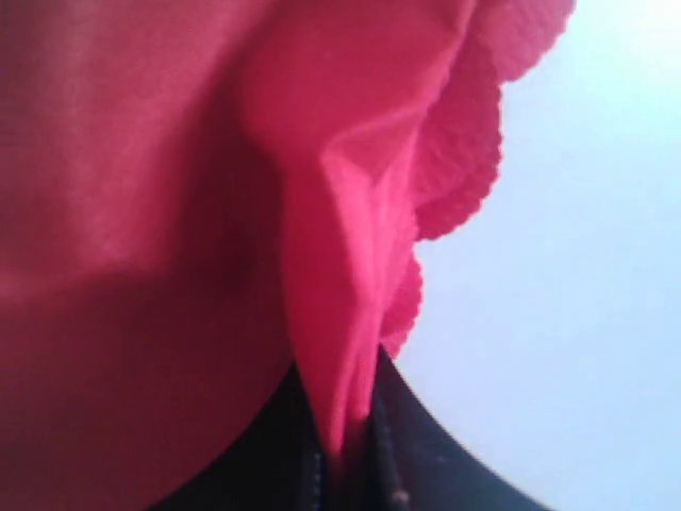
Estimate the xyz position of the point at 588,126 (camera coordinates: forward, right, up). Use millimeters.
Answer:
(146, 69, 30)

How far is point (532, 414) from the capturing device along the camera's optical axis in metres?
0.179

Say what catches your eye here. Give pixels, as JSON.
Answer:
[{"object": "red cloth", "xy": [160, 214]}]

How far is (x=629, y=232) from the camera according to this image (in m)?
0.163

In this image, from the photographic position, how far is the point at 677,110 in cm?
15.1

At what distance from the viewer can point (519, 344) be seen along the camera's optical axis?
0.166 m

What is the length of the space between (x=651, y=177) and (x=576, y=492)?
123mm

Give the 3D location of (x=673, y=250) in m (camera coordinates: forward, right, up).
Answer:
(0.170, 0.108, -0.005)

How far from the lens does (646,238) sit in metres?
0.166

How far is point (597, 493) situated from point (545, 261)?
0.361 feet

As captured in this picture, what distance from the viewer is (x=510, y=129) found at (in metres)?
0.139

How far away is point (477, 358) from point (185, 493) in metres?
0.117

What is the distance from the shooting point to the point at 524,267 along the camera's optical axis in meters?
0.157

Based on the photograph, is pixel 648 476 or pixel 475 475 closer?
pixel 475 475

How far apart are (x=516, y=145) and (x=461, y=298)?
0.046 meters

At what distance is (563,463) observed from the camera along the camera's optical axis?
193 mm

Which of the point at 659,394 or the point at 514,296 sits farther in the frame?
the point at 659,394

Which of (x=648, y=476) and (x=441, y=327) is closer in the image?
(x=441, y=327)
